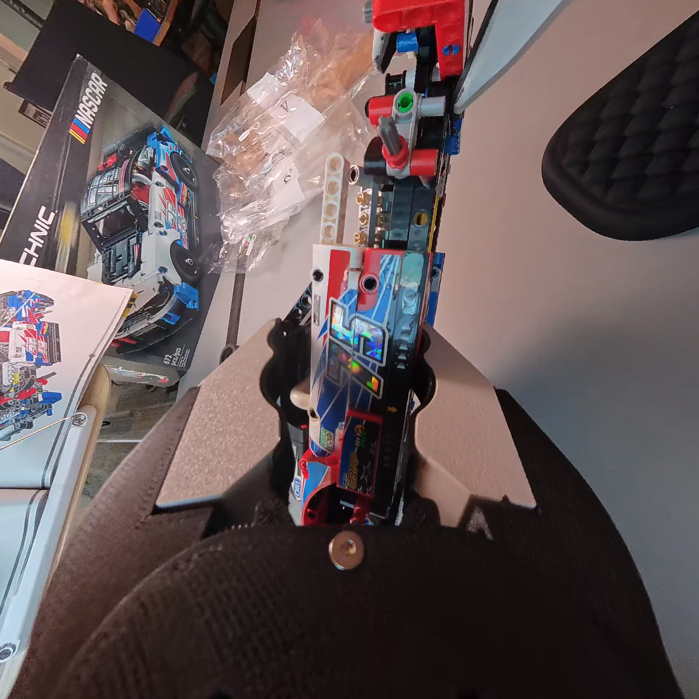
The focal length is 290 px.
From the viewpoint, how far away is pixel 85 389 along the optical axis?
309 mm

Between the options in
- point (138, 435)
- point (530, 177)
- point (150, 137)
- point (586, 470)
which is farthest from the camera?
point (138, 435)

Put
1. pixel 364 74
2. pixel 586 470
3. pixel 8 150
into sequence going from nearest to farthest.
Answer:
pixel 586 470 → pixel 364 74 → pixel 8 150

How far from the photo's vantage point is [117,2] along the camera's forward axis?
2443 millimetres

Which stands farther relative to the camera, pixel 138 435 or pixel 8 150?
pixel 8 150

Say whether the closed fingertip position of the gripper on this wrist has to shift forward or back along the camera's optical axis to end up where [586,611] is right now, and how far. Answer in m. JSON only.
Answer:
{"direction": "back", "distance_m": 0.106}

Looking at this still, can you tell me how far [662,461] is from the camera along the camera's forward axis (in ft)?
0.533

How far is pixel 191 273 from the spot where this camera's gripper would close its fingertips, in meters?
0.479

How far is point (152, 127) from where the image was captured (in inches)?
17.80

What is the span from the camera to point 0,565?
255mm

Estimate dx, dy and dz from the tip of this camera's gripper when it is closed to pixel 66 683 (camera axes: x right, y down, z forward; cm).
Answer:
(-3.7, 5.7, -11.5)

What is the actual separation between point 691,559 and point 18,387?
513 millimetres

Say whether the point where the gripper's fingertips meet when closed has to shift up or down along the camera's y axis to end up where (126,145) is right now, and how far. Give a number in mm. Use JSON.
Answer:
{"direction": "up", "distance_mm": 285}

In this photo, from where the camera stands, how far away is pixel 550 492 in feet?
0.207

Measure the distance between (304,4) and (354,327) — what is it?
81.8cm

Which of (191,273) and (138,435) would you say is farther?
(138,435)

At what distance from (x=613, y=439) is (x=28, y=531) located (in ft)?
1.545

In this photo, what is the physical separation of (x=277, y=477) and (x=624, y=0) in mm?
426

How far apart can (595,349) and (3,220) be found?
1.592 metres

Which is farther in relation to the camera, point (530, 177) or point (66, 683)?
point (530, 177)

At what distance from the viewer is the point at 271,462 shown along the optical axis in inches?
2.73

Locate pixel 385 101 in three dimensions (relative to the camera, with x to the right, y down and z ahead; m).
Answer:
(0.011, -0.078, 0.093)

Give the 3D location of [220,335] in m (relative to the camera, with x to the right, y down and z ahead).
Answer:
(-0.222, -0.023, 0.503)

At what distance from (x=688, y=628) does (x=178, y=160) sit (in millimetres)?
718

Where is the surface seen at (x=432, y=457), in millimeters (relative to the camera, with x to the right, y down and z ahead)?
(20, 26, 70)

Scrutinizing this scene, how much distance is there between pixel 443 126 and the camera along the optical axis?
98 mm

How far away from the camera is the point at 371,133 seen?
37.7 centimetres
